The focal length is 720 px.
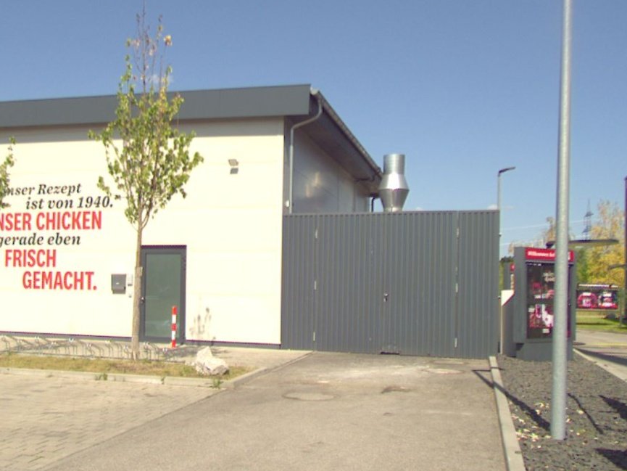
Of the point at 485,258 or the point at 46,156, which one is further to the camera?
the point at 46,156

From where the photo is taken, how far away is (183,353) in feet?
49.2

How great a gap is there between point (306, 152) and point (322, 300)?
14.8ft

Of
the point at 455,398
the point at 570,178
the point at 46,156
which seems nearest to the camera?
the point at 570,178

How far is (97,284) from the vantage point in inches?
686

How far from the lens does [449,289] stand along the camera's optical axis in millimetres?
15796

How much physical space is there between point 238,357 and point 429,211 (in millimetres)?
5066

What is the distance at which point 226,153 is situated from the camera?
55.6 ft

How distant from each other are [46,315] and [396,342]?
8.72 m

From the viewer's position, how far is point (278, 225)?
16.6 meters

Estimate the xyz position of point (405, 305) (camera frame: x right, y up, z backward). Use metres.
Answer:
(1.90, -1.47, -15.90)

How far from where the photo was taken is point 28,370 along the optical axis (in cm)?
1105

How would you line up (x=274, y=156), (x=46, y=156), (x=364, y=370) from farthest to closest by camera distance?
(x=46, y=156) > (x=274, y=156) > (x=364, y=370)

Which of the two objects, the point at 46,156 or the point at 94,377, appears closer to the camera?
the point at 94,377

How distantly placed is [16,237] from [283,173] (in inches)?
288

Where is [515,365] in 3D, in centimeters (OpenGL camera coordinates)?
(363, -233, -1400)

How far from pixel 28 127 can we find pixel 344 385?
11.9 meters

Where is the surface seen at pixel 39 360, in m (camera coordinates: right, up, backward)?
(-5.00, -2.21, -12.58)

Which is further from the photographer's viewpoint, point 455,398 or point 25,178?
point 25,178

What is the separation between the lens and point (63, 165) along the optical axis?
17.9 metres

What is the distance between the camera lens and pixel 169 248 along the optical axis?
17.1 meters

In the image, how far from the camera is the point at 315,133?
18962mm

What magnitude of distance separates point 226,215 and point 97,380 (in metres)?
6.79
